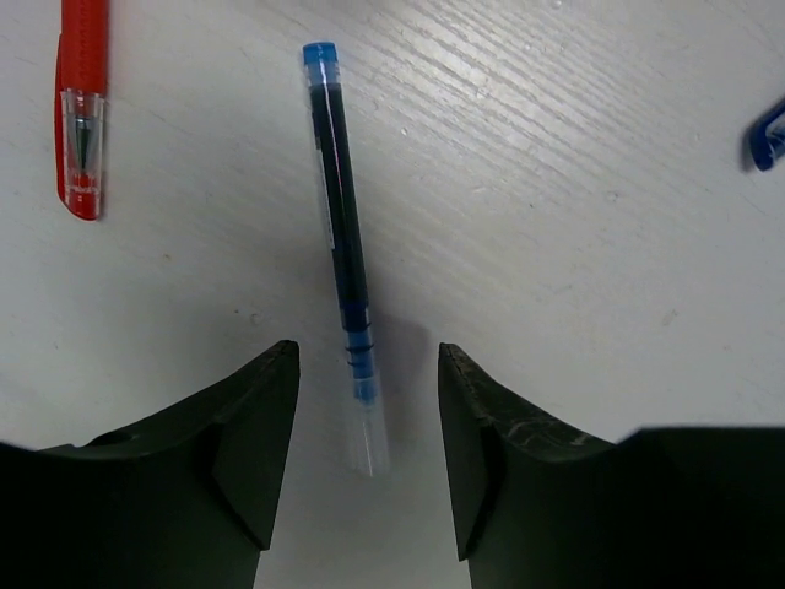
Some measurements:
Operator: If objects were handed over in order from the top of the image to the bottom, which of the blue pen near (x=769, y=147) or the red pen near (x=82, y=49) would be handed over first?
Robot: the red pen
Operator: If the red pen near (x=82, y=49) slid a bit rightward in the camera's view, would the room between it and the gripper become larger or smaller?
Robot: smaller
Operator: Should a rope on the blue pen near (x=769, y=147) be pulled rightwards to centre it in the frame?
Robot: no
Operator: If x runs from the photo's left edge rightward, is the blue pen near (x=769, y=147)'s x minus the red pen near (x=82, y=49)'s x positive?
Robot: yes
